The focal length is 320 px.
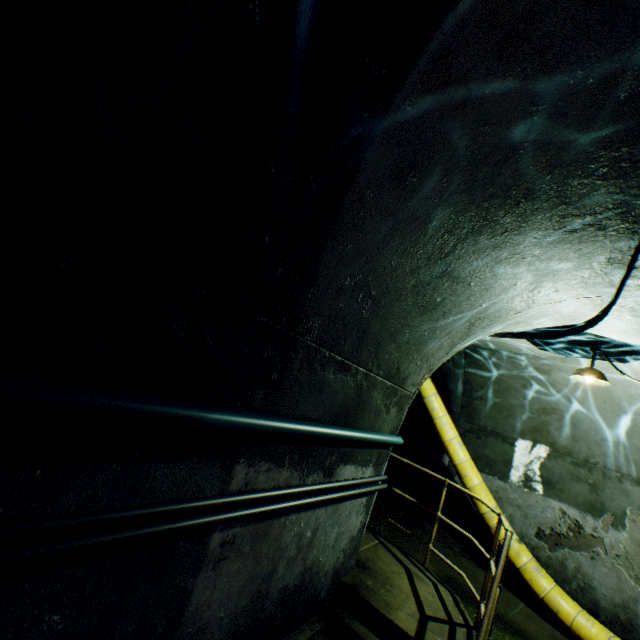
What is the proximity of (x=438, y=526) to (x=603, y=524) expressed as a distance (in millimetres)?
3162

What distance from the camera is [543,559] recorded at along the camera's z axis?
6.18m

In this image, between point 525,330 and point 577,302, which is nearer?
point 577,302

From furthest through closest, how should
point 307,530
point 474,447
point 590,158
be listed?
point 474,447, point 307,530, point 590,158

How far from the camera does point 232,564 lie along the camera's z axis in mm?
2211

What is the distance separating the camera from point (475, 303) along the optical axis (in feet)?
11.0

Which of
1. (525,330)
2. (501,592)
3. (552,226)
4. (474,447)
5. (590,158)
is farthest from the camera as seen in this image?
(474,447)

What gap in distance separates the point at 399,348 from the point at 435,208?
1.56m

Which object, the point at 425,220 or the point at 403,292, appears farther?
the point at 403,292

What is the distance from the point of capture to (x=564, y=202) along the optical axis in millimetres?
2230

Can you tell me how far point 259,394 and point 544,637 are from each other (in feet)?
23.4

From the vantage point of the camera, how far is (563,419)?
6.41m

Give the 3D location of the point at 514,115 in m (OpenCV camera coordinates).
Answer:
(1.00, -1.05, 1.65)

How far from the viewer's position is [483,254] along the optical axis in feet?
8.73

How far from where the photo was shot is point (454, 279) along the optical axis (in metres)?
2.85

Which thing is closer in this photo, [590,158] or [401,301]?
[590,158]

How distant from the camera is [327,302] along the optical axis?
87.4 inches

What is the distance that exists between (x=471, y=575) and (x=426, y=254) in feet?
24.2

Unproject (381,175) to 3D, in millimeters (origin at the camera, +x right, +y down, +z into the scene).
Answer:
(337, -791, 1751)

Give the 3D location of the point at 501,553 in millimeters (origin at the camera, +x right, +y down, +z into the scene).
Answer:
(1635, 2104, 2883)

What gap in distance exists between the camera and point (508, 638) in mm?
5180

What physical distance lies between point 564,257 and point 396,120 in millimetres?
2261

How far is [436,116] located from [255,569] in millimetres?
3190
